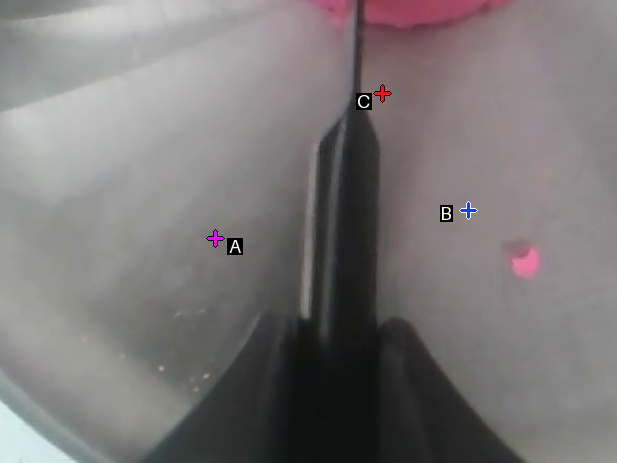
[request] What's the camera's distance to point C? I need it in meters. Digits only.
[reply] 0.148
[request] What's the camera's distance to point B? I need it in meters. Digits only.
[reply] 0.148
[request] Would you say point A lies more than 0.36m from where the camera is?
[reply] no
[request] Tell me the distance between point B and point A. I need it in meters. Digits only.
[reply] 0.056
